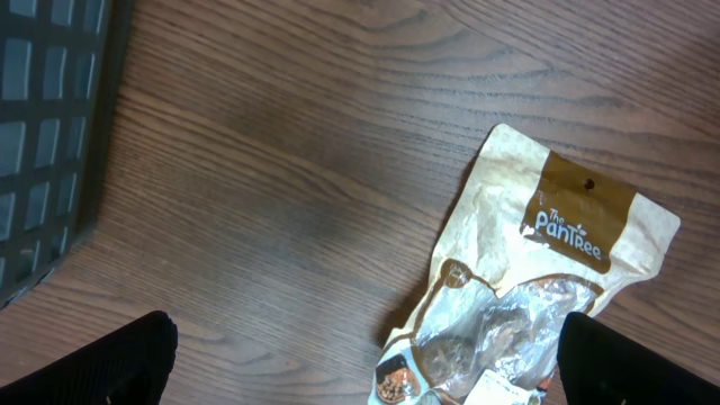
The z-distance from the camera to the spot at (323,249) is 11.0 in.
Relative to the spot at (32,261), the spot at (595,116) is further back by 1.7 in.
The depth of the spot at (457,320) is 10.6 in.
The spot at (323,249) and the spot at (595,116) sit about 8.4 in from each other.
